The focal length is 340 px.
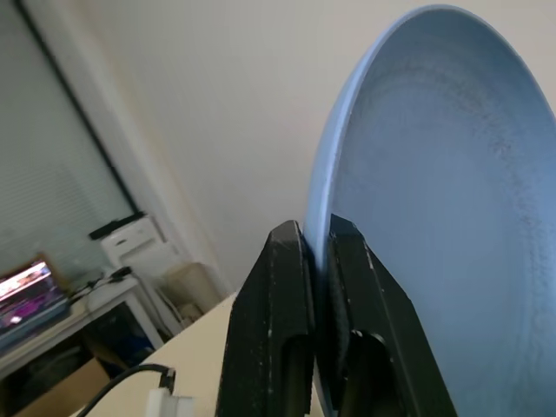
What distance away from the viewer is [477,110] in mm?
166

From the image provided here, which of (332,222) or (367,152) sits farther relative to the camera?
(367,152)

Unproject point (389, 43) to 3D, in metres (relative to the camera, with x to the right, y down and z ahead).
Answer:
(0.038, -0.054, 0.112)

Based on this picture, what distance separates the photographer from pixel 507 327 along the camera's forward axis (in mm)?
163

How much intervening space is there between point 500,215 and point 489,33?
0.296ft

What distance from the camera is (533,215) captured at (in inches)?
7.30

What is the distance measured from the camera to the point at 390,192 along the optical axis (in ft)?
0.425

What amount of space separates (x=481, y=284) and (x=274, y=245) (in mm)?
135

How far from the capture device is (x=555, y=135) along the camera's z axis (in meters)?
0.173

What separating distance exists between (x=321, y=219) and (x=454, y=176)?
0.111 meters

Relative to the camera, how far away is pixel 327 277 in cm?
7.2

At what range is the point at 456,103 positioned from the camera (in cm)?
15.6

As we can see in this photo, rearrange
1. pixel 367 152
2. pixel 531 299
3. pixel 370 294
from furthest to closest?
1. pixel 531 299
2. pixel 367 152
3. pixel 370 294

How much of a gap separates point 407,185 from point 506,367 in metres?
0.098

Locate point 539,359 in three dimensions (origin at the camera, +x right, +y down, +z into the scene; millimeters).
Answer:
(123, 70, 157)

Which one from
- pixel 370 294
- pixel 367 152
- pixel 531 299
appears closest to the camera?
pixel 370 294

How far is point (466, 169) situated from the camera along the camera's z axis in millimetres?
165

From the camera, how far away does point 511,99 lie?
170 millimetres

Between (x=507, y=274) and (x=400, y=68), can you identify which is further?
(x=507, y=274)

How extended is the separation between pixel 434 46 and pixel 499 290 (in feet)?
0.394

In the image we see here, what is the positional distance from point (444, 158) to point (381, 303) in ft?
0.377

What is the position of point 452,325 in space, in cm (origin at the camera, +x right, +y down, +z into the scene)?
(7.7, 5.1, 14.7)

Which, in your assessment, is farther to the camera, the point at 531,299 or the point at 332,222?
the point at 531,299
